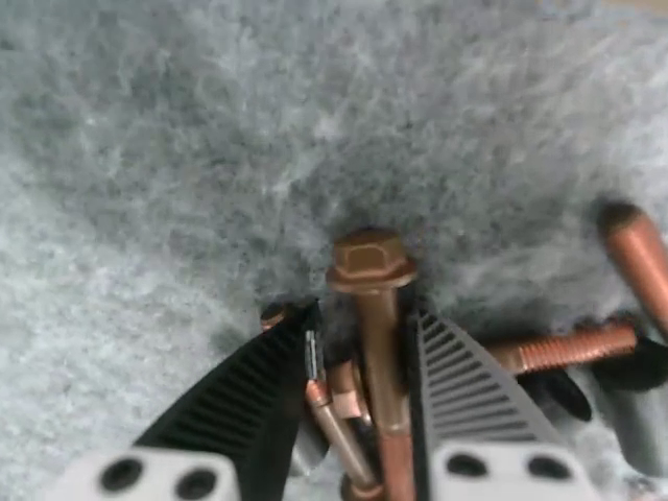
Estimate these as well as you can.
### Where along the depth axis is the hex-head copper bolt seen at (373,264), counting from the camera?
99 millimetres, roughly.

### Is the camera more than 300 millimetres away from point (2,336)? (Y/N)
N

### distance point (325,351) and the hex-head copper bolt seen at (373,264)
I get 34 millimetres.

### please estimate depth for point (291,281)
115 millimetres from the camera.

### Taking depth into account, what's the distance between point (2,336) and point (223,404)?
Approximately 83 millimetres.

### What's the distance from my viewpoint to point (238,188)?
It's 104 millimetres away.

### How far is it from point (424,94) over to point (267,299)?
Roughly 61 millimetres in a straight line.

